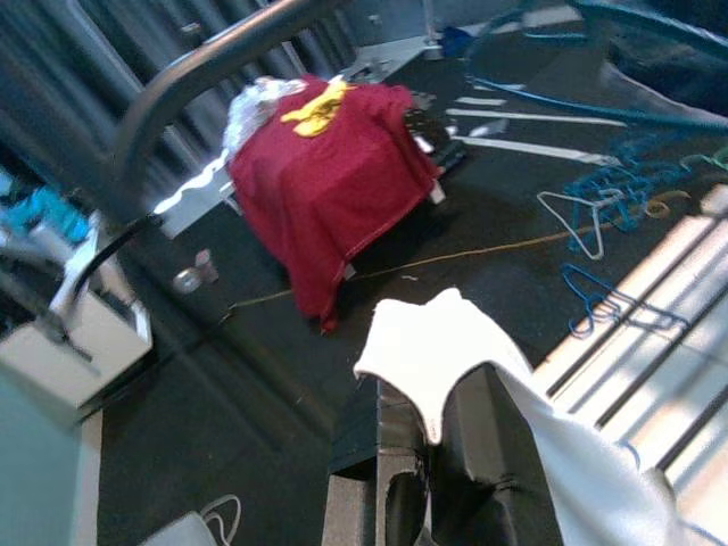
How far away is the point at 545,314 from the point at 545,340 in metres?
0.083

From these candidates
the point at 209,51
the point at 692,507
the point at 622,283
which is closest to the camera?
the point at 209,51

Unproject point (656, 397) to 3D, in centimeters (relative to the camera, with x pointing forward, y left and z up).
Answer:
(91.6, -57.5, -25.3)

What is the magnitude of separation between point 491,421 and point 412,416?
12 mm

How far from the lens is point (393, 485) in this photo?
64 millimetres

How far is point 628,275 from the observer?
1.150 m

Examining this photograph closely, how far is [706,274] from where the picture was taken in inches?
41.65

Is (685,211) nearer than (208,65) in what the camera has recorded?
No

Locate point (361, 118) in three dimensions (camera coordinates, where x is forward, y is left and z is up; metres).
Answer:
(1.471, 0.022, 0.483)

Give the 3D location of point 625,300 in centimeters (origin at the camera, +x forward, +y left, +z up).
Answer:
(110.6, -61.6, -7.3)

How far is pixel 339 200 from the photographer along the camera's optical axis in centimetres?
138.6

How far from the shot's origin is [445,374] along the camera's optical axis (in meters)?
0.080

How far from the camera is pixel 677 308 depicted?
103.1 cm

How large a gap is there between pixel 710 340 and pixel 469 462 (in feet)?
3.724

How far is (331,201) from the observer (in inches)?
54.36

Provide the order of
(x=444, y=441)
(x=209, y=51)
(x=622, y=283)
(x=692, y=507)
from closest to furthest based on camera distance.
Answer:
(x=444, y=441), (x=209, y=51), (x=692, y=507), (x=622, y=283)

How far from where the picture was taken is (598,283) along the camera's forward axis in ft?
3.849

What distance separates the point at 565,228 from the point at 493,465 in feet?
4.676

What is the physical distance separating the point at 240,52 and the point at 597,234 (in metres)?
1.260

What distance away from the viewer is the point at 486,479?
0.208 ft

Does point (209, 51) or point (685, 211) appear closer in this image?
point (209, 51)

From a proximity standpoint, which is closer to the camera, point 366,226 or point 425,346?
point 425,346

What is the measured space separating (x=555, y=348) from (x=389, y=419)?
1134mm
